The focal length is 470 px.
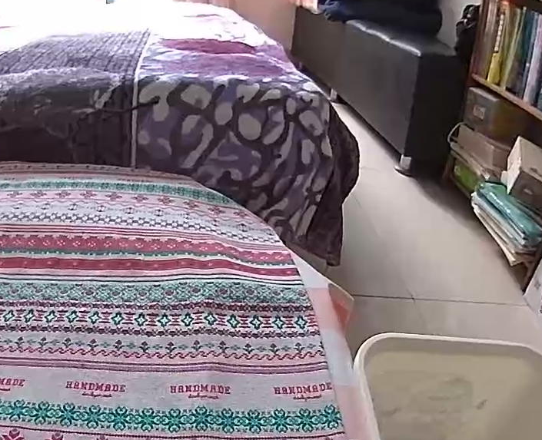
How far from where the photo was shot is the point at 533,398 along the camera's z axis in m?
0.390

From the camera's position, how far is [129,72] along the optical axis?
2.151 ft

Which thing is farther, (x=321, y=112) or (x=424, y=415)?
(x=321, y=112)

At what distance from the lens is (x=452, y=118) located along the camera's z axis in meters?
1.296

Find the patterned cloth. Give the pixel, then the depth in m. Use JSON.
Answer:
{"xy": [43, 340], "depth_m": 0.307}

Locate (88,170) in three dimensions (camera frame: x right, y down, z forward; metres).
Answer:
(-0.220, -0.066, 0.552)

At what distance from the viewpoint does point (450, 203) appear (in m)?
1.302

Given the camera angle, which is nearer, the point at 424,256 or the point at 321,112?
the point at 321,112

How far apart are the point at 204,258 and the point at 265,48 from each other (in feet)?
2.135

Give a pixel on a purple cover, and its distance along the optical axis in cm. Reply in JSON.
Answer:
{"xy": [28, 102], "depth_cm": 57.9}

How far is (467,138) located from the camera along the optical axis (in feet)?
4.058

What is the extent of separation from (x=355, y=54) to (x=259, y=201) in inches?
48.77

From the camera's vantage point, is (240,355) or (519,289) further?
(519,289)

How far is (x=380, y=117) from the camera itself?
1505 millimetres

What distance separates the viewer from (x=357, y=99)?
1.695 m

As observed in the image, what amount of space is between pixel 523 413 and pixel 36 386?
439 millimetres

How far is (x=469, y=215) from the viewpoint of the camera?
1.261 m

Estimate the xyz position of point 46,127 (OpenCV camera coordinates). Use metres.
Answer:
(-0.292, -0.136, 0.583)

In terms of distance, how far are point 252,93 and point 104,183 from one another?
0.809ft
